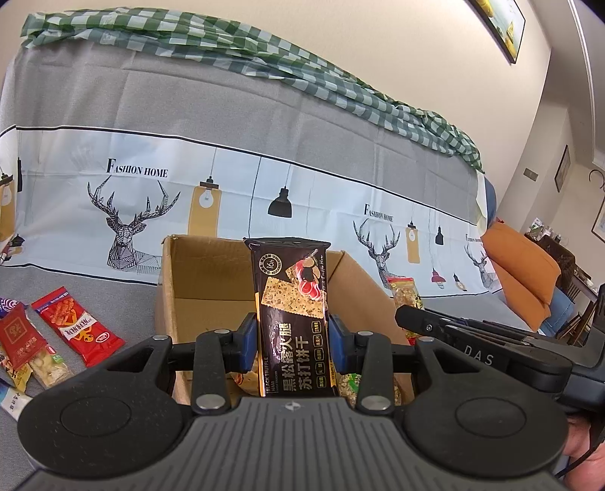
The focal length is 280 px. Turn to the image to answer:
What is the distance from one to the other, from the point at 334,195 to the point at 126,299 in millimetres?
519

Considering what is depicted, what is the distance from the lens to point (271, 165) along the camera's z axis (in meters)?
0.592

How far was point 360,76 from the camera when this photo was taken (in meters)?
0.754

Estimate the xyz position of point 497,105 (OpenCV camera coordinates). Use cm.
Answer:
(111.8, -81.4, 109.0)

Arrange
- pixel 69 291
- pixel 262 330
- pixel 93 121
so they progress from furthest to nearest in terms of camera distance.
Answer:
pixel 93 121
pixel 69 291
pixel 262 330

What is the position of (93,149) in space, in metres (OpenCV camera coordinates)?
(-0.379, -0.196, 0.404)

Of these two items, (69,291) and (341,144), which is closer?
(69,291)

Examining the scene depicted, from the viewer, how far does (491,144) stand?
121.6 cm

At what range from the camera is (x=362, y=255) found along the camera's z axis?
720 mm

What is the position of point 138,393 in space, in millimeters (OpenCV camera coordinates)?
(-41, 37, 58)

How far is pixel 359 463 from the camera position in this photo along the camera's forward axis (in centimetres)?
4.2

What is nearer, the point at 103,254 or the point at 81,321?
the point at 81,321

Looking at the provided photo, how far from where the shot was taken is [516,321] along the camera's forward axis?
2.553ft

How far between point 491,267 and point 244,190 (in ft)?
3.516

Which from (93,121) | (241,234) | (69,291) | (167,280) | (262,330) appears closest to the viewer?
(262,330)

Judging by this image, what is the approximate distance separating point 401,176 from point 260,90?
1.607ft

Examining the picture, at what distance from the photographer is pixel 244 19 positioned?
0.540 meters

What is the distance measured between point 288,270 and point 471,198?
123.0 centimetres

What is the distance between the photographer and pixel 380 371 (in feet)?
0.241

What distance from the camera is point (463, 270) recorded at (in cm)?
94.2

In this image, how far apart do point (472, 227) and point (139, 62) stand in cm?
131.3

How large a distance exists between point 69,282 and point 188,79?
1.404 ft

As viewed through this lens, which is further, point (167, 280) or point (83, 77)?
point (83, 77)
